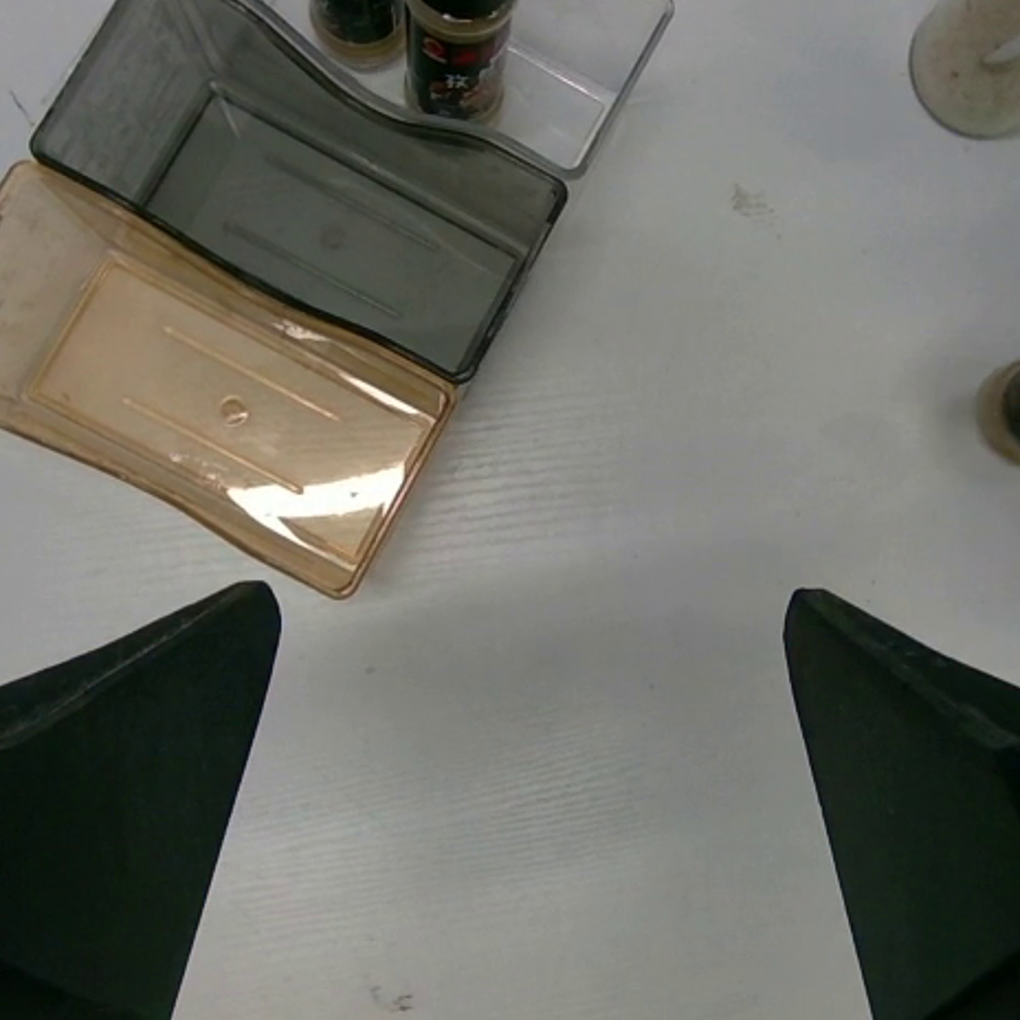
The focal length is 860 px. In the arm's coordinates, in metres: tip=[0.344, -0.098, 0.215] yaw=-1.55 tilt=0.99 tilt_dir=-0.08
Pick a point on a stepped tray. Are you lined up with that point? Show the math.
Stepped tray: pixel (201, 405)
Where the gripper would land if lowered vertically: (475, 600)
Gap right in the image ≈ -0.107 m
Gap up in the image ≈ 0.075 m
Image right, in the arm's axes = (cos(yaw), sin(yaw)) = (cos(-1.55), sin(-1.55)) = (0.021, -1.000)
Image up, in the arm's axes = (-sin(yaw), cos(yaw)) = (1.000, 0.021)
Move = gap right × image right + gap up × image up = -0.107 × (0.021, -1.000) + 0.075 × (1.000, 0.021) = (0.073, 0.109) m
Goal = tip + move = (0.344, -0.098) + (0.073, 0.109) = (0.417, 0.011) m
Length of the move = √(0.073² + 0.109²) = 0.131 m
Lined up (within 0.02 m)? 0.131 ≥ 0.02, so no
